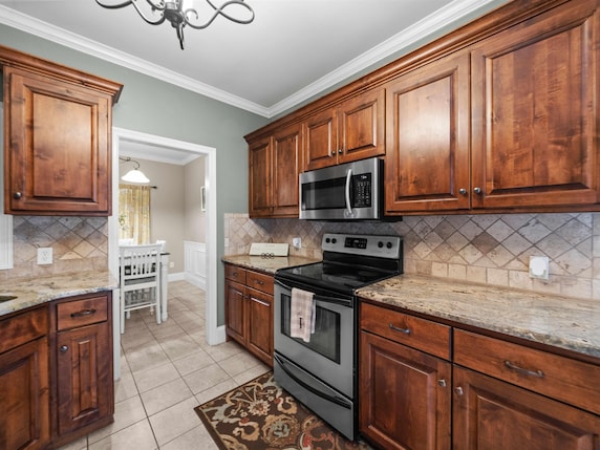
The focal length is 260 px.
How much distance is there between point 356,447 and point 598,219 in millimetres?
1777

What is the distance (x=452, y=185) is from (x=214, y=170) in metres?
2.32

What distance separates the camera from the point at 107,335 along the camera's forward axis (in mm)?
1647

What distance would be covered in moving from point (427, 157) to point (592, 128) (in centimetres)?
66

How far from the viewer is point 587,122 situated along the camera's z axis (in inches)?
40.2

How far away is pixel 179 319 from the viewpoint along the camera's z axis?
3543 mm

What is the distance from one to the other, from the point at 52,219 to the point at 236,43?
77.1 inches

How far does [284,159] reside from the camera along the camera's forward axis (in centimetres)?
253

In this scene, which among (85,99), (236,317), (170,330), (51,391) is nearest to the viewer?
(51,391)

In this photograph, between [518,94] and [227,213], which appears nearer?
[518,94]

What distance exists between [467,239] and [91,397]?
2548mm

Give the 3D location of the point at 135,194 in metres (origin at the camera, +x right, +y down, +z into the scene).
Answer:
(-3.34, -0.62, 5.37)

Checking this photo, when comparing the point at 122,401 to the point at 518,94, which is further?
the point at 122,401

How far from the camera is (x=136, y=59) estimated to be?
2313 millimetres

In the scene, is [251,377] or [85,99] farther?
[251,377]

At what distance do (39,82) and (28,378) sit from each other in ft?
5.66

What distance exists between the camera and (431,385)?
1183 mm

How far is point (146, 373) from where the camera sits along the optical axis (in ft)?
7.53

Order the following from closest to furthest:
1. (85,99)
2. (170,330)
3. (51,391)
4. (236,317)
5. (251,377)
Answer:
(51,391) < (85,99) < (251,377) < (236,317) < (170,330)

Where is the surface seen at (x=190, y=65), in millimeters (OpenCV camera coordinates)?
(-1001, -1466, 2398)

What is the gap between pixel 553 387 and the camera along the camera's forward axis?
0.87 meters

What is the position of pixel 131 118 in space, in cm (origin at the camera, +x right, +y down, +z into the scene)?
(-148, -95, 232)

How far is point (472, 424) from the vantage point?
1.07 metres
